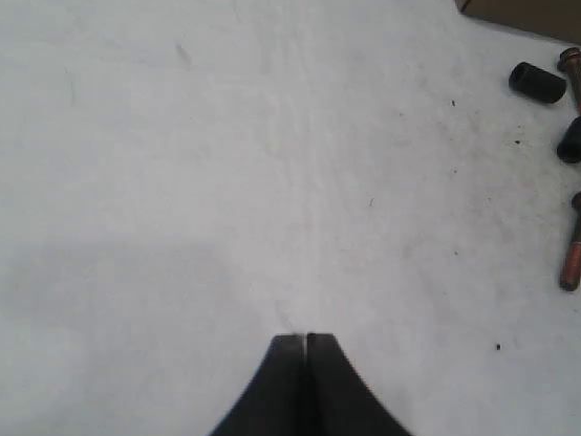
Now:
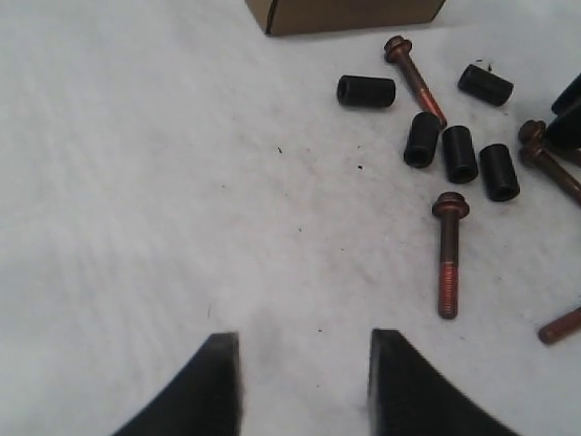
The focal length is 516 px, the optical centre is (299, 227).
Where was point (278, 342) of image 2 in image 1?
[420, 247]
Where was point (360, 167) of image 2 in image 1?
[517, 142]
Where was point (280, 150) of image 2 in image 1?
[453, 103]
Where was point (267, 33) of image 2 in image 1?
[462, 11]
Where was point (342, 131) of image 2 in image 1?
[507, 109]
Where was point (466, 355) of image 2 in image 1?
[575, 324]
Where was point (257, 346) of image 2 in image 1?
[403, 243]
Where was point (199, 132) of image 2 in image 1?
[390, 67]
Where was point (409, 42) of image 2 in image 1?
out of view
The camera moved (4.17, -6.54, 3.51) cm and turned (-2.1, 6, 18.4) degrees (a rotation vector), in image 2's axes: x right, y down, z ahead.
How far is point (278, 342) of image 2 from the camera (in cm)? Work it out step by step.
In image 1: (420, 247)
Lens distortion: small
With the camera's turn undone = (420, 247) rotated by (2.1, -6, -18.4) degrees = (362, 198)
Disparity in y = 198 − 342 = -144 px
Pixels from centre = 198 − 227 = -29 px
Depth = (focal length × move down − pixels from centre × move ahead) / disparity = (516 × (-6.54) − (-29) × 3.51) / (-144) = (-3374.64 − (-101.79)) / (-144) = -3272.85 / (-144) = 22.7 cm
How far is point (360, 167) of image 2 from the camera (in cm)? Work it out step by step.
In image 1: (517, 142)
Lens distortion: small
With the camera's turn undone = (517, 142) rotated by (2.1, -6, -18.4) degrees = (419, 71)
Disparity in y = 71 − 167 = -96 px
Pixels from centre = 71 − 227 = -156 px
Depth = (focal length × move down − pixels from centre × move ahead) / disparity = (516 × (-6.54) − (-156) × 3.51) / (-96) = (-3374.64 − (-547.56)) / (-96) = -2827.08 / (-96) = 29.4 cm
